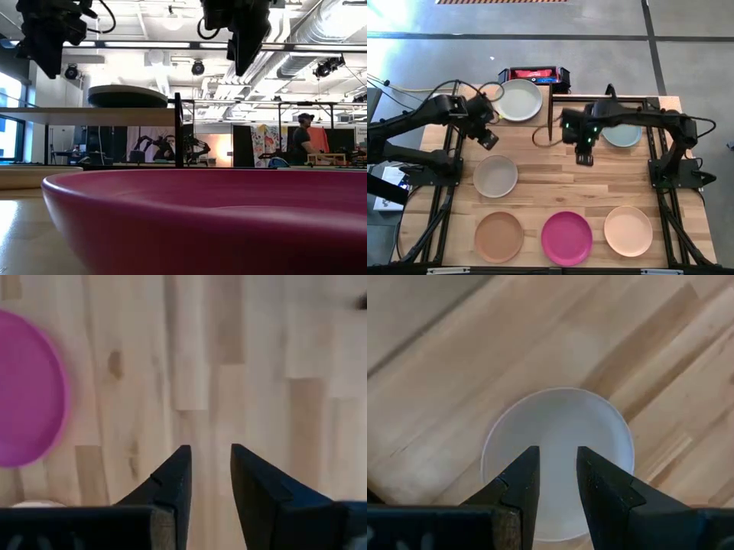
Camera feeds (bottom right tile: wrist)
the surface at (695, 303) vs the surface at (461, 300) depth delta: 0.07 m
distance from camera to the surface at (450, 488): 0.28 m
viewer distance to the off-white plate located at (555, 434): 0.30 m
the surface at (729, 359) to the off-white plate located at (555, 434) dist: 0.27 m
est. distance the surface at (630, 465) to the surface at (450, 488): 0.22 m
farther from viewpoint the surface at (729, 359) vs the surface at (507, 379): The surface at (729, 359)
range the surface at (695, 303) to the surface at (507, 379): 0.26 m
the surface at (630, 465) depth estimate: 0.32 m
